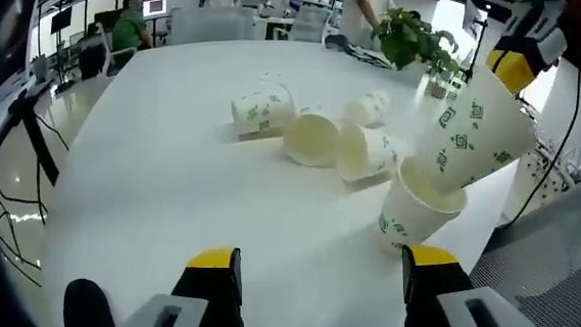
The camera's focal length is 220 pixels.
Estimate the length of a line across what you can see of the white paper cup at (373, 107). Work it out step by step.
Physical size: about 9.2 cm
Endpoints: (344, 113), (390, 105)
Size in pixels = sqrt((390 - 344)^2 + (113 - 105)^2) = 47 px
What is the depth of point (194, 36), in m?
0.81
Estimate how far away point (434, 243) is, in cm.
22.1
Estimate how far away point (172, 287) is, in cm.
12.6
